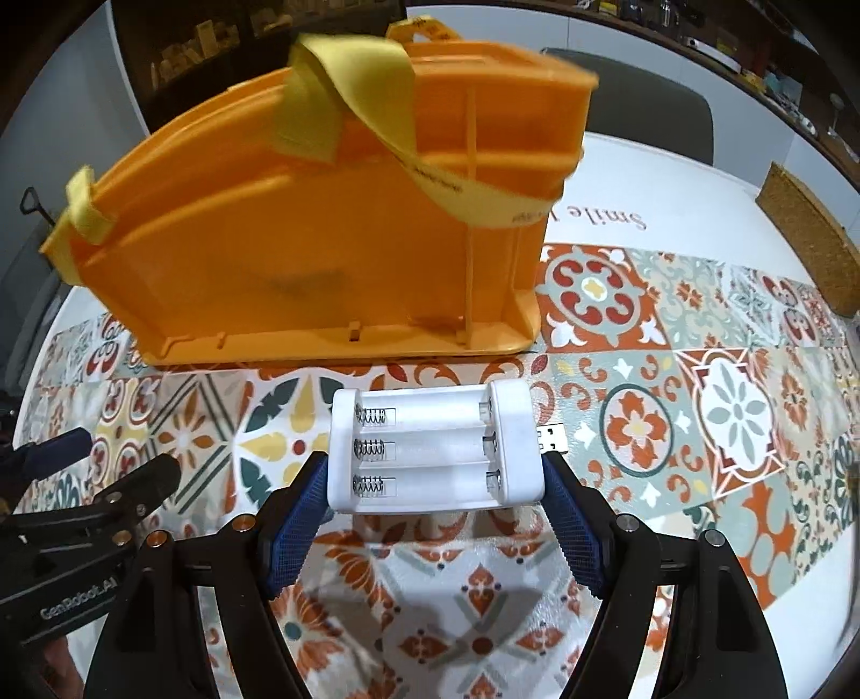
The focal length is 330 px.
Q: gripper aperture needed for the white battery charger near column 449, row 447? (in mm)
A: 45 mm
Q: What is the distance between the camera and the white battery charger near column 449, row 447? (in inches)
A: 4.5 in
